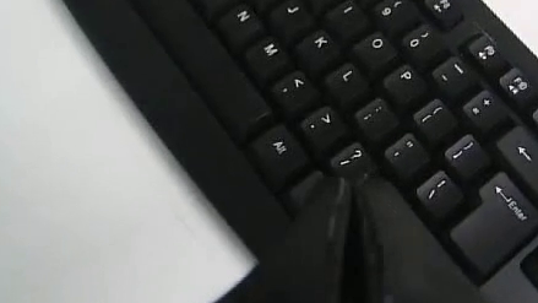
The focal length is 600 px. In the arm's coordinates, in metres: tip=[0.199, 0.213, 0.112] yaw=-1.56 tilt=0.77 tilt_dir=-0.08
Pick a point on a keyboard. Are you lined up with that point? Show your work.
Keyboard: at (288, 34)
Spot straight below the gripper: (313, 292)
Gap right in the picture ≈ -0.014 m
Gap up in the picture ≈ 0.099 m
Picture right, in the arm's axes = (cos(yaw), sin(yaw)) = (cos(-1.56), sin(-1.56)) = (0.011, -1.000)
Picture up, in the arm's axes = (-sin(yaw), cos(yaw)) = (1.000, 0.011)
Move = gap right × picture right + gap up × picture up = -0.014 × (0.011, -1.000) + 0.099 × (1.000, 0.011) = (0.099, 0.015) m
New position = tip + move = (0.199, 0.213) + (0.099, 0.015) = (0.298, 0.228) m
Distance to move = √(0.099² + 0.015²) = 0.100 m
Lined up (within 0.02 m)? 0.100 ≥ 0.02, so no
